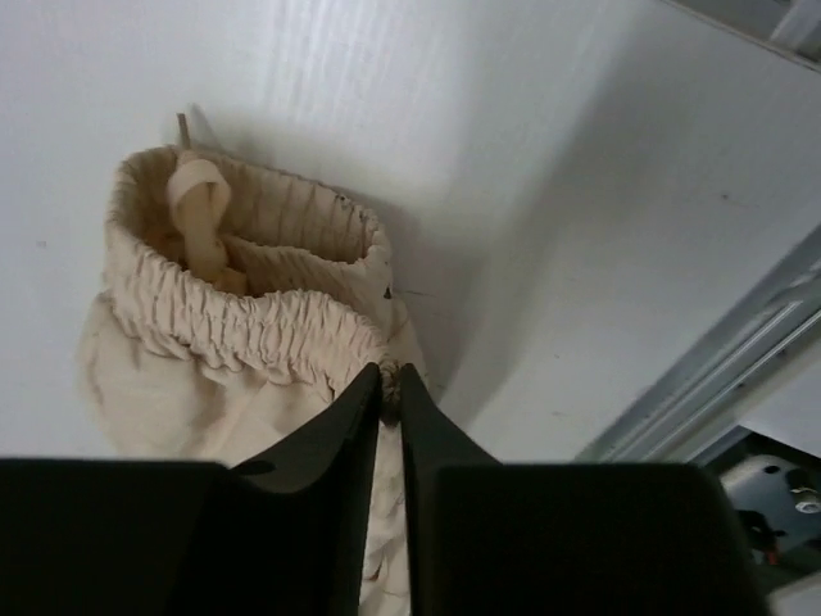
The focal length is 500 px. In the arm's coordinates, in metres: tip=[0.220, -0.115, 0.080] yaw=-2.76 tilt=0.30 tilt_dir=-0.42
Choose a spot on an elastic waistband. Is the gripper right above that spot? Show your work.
Elastic waistband: pixel (231, 334)
Where the gripper would land: (433, 247)
Offset right in the picture ~ -0.060 m
Offset up in the picture ~ -0.008 m
Picture right, in the arm's axes = (cos(yaw), sin(yaw)) = (cos(-2.76), sin(-2.76)) = (-0.928, -0.372)
Picture up, in the arm's axes = (-sin(yaw), cos(yaw)) = (0.372, -0.928)
Move = offset right * picture right + offset up * picture up = -0.060 * (-0.928, -0.372) + (-0.008) * (0.372, -0.928) = (0.053, 0.030) m
Target = tip + move = (0.220, -0.115) + (0.053, 0.030) = (0.273, -0.085) m
Distance to move = sqrt(0.053**2 + 0.030**2) = 0.061 m
Lined up (within 0.02 m)? 0.061 >= 0.02, so no
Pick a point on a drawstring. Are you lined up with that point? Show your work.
Drawstring: pixel (198, 212)
Where the gripper would land: (433, 247)
Offset right in the picture ~ -0.078 m
Offset up in the picture ~ 0.025 m
Picture right, in the arm's axes = (cos(yaw), sin(yaw)) = (cos(-2.76), sin(-2.76)) = (-0.928, -0.372)
Picture up, in the arm's axes = (-sin(yaw), cos(yaw)) = (0.372, -0.928)
Move = offset right * picture right + offset up * picture up = -0.078 * (-0.928, -0.372) + 0.025 * (0.372, -0.928) = (0.082, 0.006) m
Target = tip + move = (0.220, -0.115) + (0.082, 0.006) = (0.302, -0.109) m
Distance to move = sqrt(0.082**2 + 0.006**2) = 0.082 m
Lined up (within 0.02 m)? 0.082 >= 0.02, so no
